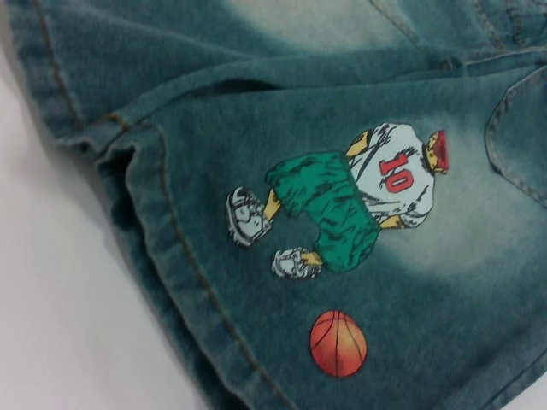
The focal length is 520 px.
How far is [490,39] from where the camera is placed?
17.21 inches

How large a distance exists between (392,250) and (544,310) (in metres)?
0.10

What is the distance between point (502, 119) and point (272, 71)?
199 mm

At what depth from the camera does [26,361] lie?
16.8cm

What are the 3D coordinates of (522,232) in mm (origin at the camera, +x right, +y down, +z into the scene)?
(157, 15, 324)

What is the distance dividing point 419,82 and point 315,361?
0.18 m

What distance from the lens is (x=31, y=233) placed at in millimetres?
187

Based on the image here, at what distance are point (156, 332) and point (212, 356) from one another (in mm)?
22

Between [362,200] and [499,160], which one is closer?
[362,200]

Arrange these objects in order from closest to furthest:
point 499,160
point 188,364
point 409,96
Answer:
point 188,364
point 409,96
point 499,160

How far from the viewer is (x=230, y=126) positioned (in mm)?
231

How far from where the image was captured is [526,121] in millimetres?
390

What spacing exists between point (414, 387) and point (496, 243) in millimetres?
121

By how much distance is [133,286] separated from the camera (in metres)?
0.20

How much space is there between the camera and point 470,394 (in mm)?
233

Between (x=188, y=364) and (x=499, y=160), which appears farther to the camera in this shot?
(x=499, y=160)

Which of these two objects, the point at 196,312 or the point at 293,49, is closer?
the point at 196,312

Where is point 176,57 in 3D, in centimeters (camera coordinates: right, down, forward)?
(-4.4, -7.3, 25.4)

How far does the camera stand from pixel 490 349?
26.0 centimetres

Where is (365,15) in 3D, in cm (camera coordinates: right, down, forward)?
(6.7, -13.3, 36.3)

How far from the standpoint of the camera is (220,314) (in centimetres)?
20.3

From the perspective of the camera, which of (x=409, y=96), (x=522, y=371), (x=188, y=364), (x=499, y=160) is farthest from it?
(x=499, y=160)

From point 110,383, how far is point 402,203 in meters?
0.18
